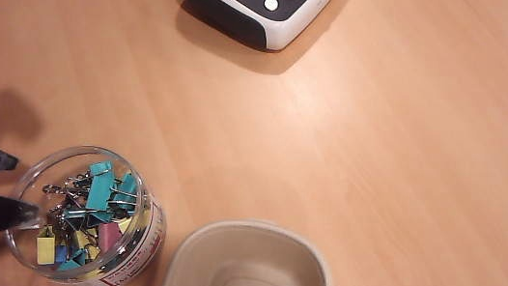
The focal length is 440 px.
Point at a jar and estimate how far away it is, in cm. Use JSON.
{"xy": [88, 217], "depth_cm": 34.0}
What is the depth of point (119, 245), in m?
0.305
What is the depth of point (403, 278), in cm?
34.8
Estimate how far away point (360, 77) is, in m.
0.437
